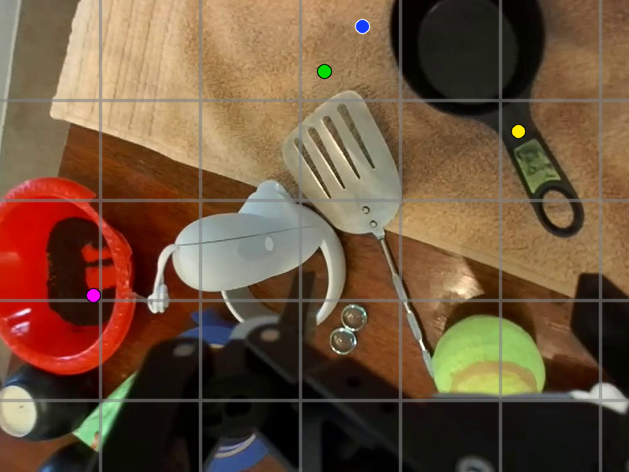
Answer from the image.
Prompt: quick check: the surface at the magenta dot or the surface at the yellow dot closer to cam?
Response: The surface at the yellow dot is closest.

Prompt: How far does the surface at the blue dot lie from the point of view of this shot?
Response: Around 0.319 metres.

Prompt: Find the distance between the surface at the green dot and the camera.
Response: Somewhere near 0.331 metres.

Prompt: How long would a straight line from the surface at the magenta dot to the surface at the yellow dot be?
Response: The distance is about 0.358 metres.

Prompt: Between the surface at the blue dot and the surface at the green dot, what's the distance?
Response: Around 0.038 metres, point to point.

